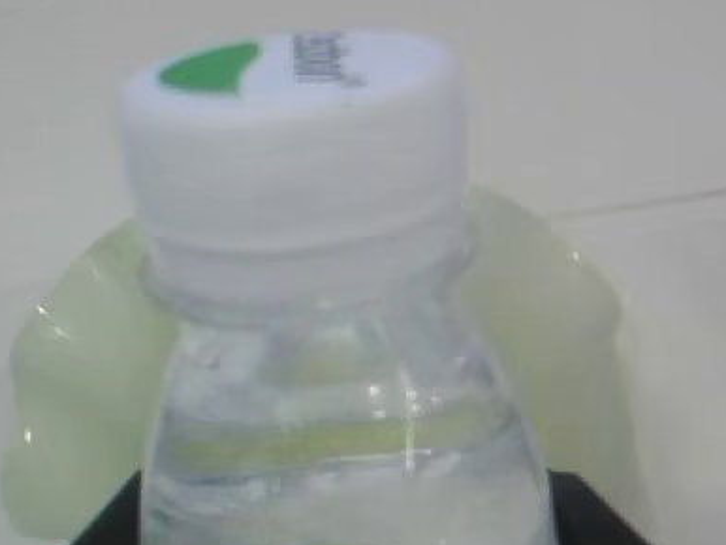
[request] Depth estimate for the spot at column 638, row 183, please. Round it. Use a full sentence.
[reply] From where the picture was taken, the spot at column 638, row 183 is about 18 in away.
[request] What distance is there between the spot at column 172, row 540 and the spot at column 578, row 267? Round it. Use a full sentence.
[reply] Measured in 3D, the distance from the spot at column 172, row 540 to the spot at column 578, row 267 is 10 in.
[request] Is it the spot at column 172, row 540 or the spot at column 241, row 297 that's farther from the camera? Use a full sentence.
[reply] Between the spot at column 172, row 540 and the spot at column 241, row 297, the more distant from the lens is the spot at column 241, row 297.
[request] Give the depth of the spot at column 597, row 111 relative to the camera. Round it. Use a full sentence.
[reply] The spot at column 597, row 111 is at a depth of 20 in.
